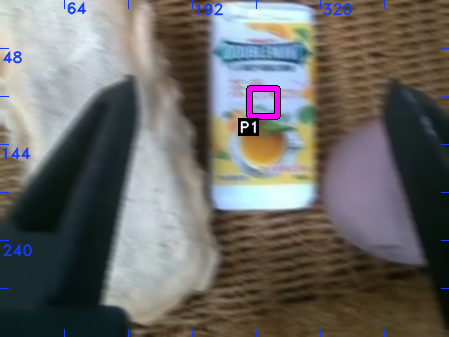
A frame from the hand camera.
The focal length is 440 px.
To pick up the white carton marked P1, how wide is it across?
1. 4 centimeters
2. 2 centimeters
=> 1. 4 centimeters
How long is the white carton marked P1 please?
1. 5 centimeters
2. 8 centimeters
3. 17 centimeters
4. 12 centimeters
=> 2. 8 centimeters
